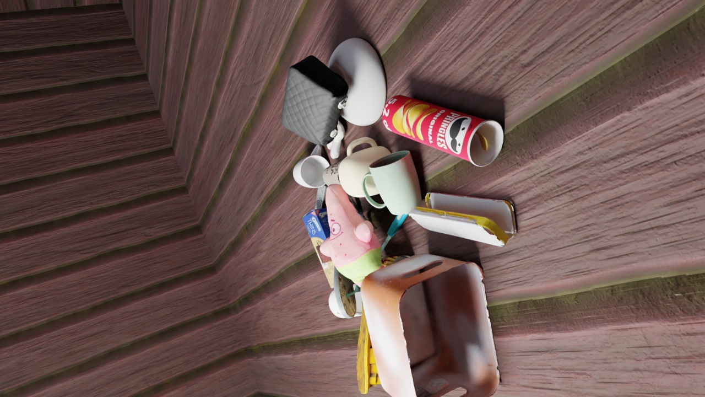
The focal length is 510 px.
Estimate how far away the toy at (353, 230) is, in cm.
105.2
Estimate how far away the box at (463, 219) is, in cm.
85.7
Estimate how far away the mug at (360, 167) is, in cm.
103.4
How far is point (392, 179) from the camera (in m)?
0.921
